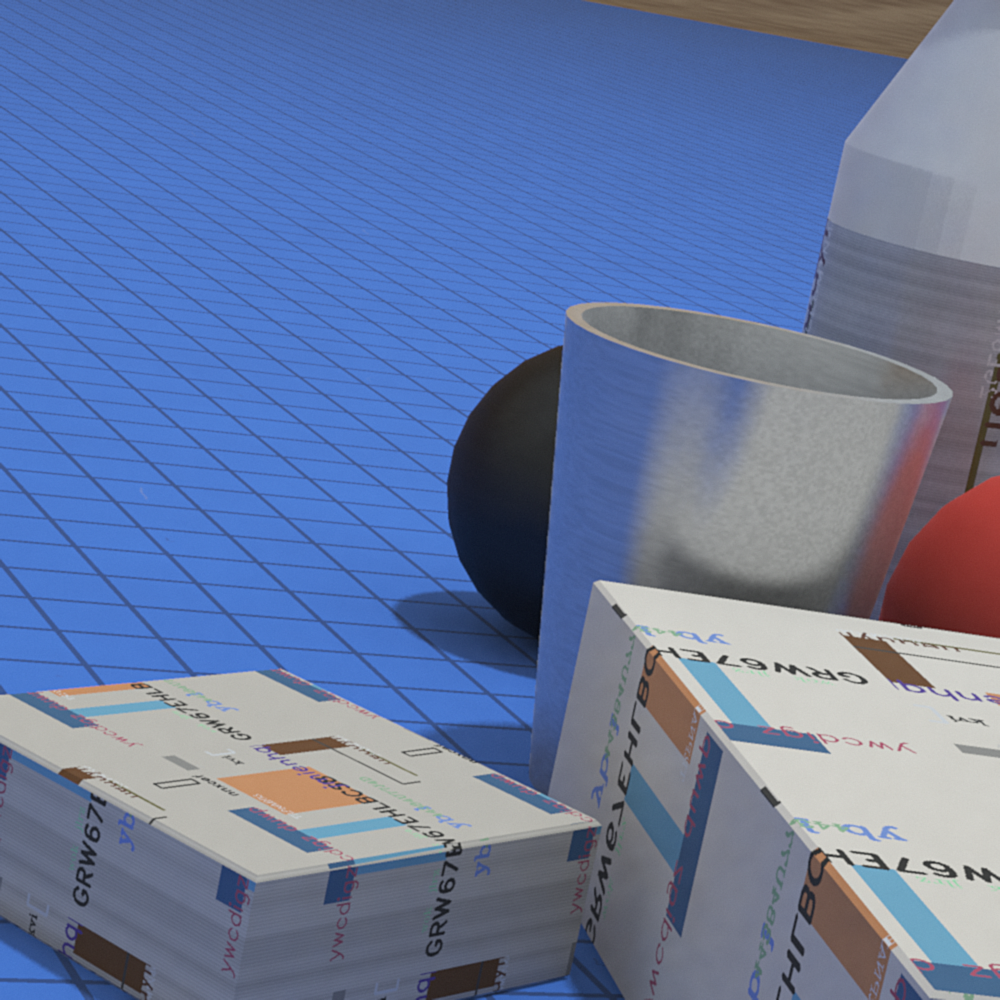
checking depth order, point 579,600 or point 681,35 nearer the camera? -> point 579,600
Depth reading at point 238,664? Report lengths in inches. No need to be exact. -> 25 inches
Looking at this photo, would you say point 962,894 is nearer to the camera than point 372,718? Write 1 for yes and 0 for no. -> 1
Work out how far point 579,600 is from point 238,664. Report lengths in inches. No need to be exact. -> 4 inches
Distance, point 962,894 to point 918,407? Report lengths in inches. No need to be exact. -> 7 inches
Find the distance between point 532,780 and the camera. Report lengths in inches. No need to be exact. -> 24 inches
